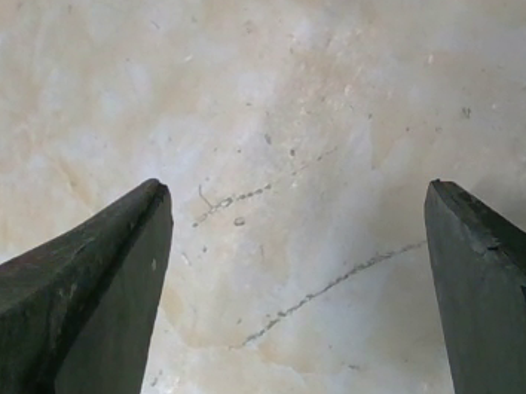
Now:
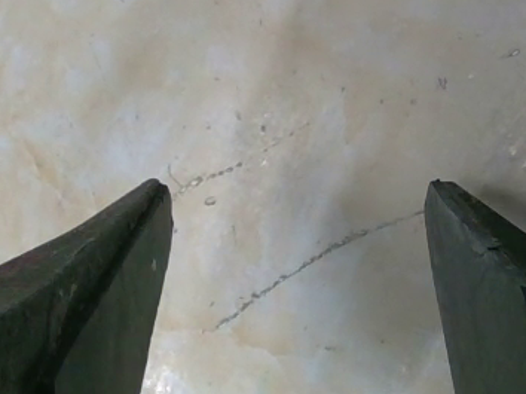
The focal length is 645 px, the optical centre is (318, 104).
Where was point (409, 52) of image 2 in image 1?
[434, 82]
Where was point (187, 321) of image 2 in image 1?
[215, 338]
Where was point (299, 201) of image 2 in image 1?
[326, 223]
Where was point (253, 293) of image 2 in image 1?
[279, 312]
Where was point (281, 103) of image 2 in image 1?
[310, 128]
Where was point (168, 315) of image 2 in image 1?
[196, 332]
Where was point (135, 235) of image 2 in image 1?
on the gripper
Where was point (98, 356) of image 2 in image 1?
on the gripper
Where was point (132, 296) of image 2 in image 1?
on the gripper
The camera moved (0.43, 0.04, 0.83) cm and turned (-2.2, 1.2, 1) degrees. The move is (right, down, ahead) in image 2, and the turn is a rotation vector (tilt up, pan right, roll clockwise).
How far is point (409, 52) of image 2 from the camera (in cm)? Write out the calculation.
Same point in image 1: (434, 82)
Lens distortion: small
With the camera's turn undone = (434, 82) rotated by (2.2, -1.2, -1) degrees = (420, 55)
Shift in x = 420 - 409 = 11 px
Pixels from centre = 420 - 318 = 102 px
Depth = (focal length × move right - pixels from centre × move ahead) / shift = (645 × 0.43 - 102 × 0.83) / 11 = (277.35 - 84.66) / 11 = 192.69 / 11 = 17.5 cm
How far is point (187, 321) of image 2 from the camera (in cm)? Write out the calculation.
Same point in image 1: (215, 338)
Lens distortion: small
With the camera's turn undone = (215, 338) rotated by (2.2, -1.2, -1) degrees = (206, 313)
Shift in x = 206 - 187 = 19 px
Pixels from centre = 206 - 318 = -112 px
Depth = (focal length × move right - pixels from centre × move ahead) / shift = (645 × 0.43 - (-112) × 0.83) / 19 = (277.35 - (-92.96)) / 19 = 370.31 / 19 = 19.5 cm
